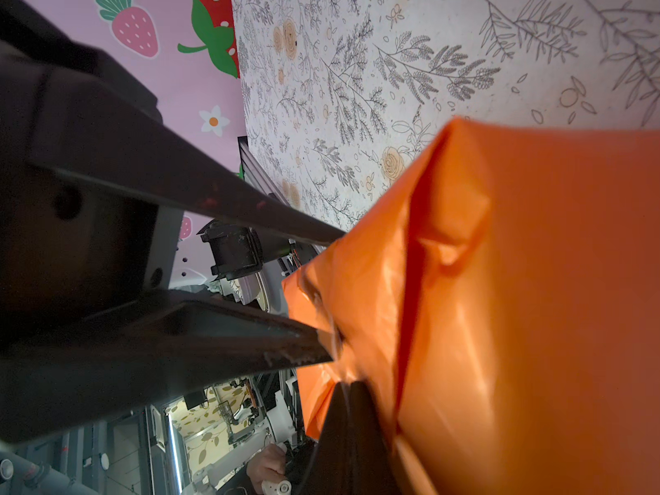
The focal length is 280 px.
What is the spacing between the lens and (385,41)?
0.209 metres

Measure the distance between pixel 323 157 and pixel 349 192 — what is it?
0.064 metres

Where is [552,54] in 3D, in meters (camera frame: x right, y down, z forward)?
(0.105, -0.085, 0.121)

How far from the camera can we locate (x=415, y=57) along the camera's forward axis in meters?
0.189

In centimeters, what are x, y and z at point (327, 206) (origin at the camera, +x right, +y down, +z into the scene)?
(-0.2, -5.3, 37.4)

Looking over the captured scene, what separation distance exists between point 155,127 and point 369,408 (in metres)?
0.087

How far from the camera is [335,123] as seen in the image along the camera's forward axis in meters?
0.302

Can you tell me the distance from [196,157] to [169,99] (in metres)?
0.649

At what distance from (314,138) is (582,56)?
280 millimetres

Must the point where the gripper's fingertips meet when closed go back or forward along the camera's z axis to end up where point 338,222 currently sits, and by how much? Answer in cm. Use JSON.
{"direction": "forward", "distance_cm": 26.3}

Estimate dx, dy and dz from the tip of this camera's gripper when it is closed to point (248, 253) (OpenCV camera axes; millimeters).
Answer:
(-135, -41, 353)

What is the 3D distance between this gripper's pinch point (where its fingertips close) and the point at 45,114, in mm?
103

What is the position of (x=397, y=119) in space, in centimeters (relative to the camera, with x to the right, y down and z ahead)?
(5.5, -9.6, 21.9)

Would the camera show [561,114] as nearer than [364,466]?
No

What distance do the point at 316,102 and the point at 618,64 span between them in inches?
10.77

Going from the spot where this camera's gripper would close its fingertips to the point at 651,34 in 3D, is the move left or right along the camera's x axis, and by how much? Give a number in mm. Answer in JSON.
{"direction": "right", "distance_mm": 113}

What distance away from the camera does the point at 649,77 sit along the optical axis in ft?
0.318

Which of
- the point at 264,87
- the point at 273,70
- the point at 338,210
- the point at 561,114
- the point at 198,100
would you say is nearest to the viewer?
the point at 561,114

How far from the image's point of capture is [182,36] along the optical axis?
0.538 m

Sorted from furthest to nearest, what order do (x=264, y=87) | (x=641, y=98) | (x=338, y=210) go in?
(x=264, y=87) > (x=338, y=210) > (x=641, y=98)

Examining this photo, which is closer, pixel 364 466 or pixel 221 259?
pixel 364 466

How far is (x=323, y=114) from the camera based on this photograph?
1.044 feet

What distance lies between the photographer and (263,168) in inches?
23.25

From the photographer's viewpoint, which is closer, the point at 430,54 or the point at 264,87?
the point at 430,54

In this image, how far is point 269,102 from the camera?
1.504 feet

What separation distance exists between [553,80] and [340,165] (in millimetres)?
213

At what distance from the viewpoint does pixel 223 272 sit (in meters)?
0.423
